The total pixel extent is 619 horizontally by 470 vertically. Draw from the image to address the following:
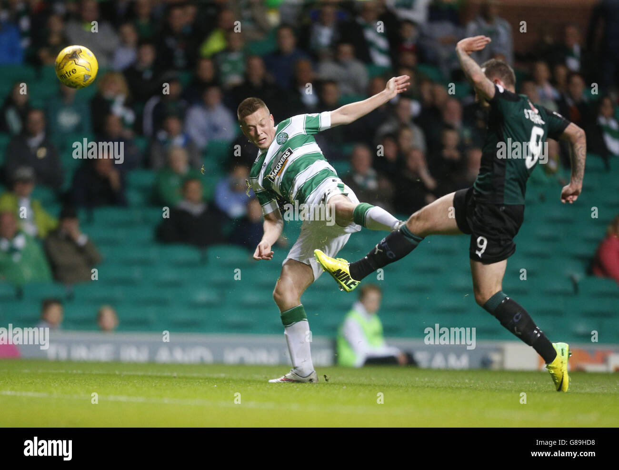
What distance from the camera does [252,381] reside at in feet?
20.9

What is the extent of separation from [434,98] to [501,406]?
23.2ft

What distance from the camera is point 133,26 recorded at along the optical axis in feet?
40.7

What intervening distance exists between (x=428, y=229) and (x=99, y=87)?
752 centimetres

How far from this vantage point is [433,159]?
10062 mm

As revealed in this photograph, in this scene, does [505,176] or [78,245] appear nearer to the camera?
[505,176]

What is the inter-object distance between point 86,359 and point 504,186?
6.24 meters

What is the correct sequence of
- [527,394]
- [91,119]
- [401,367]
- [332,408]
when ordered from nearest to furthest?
[332,408] < [527,394] < [401,367] < [91,119]

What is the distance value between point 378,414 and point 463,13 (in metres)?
9.57

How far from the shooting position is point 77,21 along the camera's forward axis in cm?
1241

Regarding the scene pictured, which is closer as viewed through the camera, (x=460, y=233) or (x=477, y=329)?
(x=460, y=233)

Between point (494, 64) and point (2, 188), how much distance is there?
795 centimetres

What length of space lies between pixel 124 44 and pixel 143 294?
391 centimetres

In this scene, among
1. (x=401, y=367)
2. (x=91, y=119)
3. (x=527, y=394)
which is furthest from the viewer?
(x=91, y=119)

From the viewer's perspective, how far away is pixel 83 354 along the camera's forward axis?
32.8 feet

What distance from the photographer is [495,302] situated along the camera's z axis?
217 inches

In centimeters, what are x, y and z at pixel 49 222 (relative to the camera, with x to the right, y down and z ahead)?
(-350, -17, 1110)

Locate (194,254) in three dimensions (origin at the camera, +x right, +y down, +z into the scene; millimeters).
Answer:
(-1524, 251, 10883)

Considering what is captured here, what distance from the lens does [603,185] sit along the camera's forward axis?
11.3 metres

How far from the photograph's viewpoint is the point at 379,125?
426 inches

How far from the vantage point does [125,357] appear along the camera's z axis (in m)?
9.97

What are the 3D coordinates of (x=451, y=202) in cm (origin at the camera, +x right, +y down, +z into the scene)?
(98, -22, 569)

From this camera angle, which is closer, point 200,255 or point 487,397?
point 487,397
